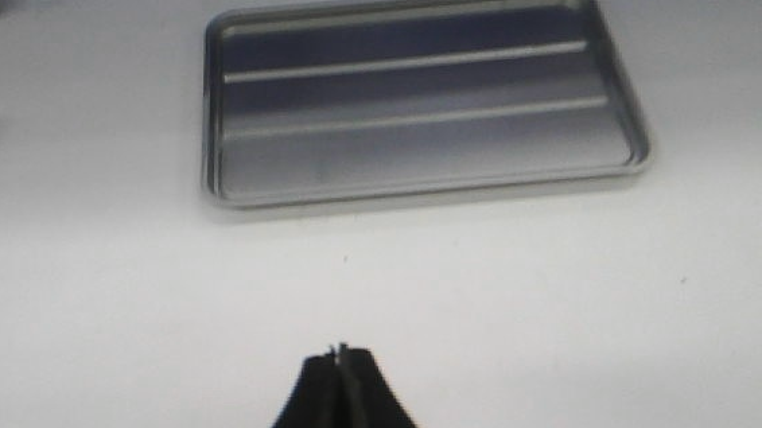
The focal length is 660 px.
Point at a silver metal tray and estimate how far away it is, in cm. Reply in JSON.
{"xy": [482, 88], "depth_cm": 37.8}
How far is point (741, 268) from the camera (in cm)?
31.3
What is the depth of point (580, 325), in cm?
30.4
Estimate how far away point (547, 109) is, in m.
0.368
